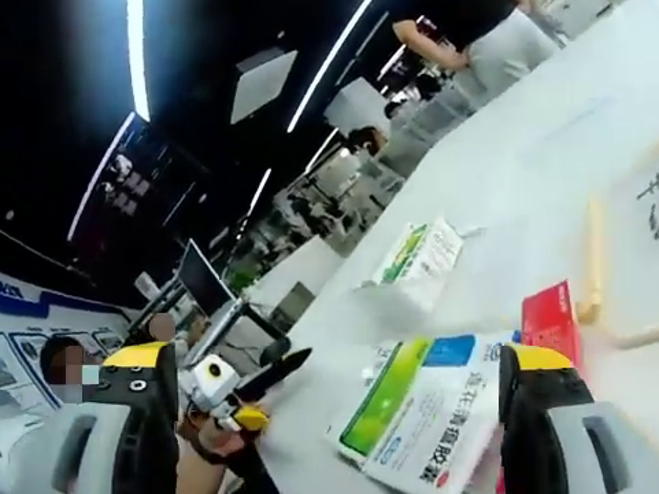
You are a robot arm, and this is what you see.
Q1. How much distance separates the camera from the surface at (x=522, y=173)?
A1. 24.0 cm

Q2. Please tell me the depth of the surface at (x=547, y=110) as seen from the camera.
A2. 27.3 cm

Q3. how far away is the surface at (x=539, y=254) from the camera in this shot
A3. 15.4 cm

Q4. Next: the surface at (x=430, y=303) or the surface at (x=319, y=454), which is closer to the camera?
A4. the surface at (x=319, y=454)

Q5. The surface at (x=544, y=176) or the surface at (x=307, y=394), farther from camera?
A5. the surface at (x=307, y=394)

